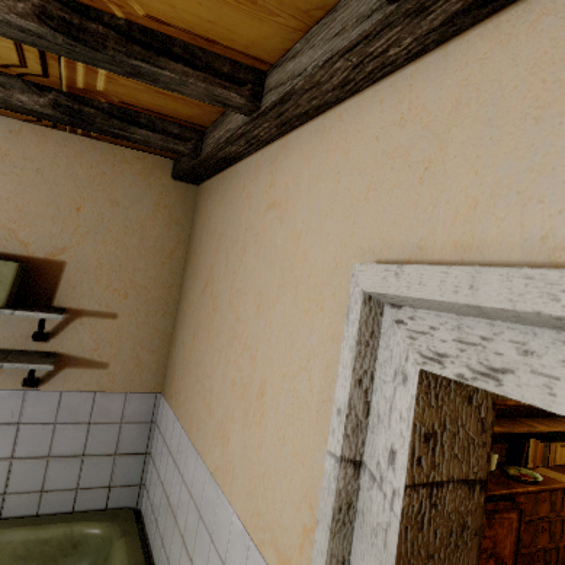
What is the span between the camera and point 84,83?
192 centimetres

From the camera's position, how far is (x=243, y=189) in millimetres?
2139

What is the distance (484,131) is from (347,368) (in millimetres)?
558

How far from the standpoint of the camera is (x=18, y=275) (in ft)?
8.21

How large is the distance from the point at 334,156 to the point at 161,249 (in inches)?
75.2

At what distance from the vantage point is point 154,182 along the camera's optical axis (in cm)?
298

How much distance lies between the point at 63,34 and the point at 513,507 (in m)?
3.91

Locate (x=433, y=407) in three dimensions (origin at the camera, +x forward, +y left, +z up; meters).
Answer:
(0.90, -0.30, -0.24)

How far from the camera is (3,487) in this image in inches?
110

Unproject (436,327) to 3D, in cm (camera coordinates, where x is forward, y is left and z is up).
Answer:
(85, -29, -8)

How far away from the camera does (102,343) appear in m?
2.93

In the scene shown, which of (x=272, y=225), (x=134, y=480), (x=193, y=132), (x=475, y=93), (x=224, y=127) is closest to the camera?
(x=475, y=93)

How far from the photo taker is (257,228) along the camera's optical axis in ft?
6.14

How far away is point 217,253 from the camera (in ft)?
7.82

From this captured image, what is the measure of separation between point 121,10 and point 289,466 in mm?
1348

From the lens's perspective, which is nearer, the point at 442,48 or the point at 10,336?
the point at 442,48

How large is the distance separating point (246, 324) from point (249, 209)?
508mm

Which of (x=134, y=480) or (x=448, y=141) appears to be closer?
(x=448, y=141)

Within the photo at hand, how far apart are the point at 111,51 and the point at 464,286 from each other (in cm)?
119

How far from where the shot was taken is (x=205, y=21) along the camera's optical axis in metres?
1.26

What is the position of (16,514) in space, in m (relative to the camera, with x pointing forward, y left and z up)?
(2.83, 1.42, -1.25)

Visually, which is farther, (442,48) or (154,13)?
(154,13)

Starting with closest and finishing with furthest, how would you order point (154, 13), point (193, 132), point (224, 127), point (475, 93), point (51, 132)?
point (475, 93) → point (154, 13) → point (224, 127) → point (193, 132) → point (51, 132)
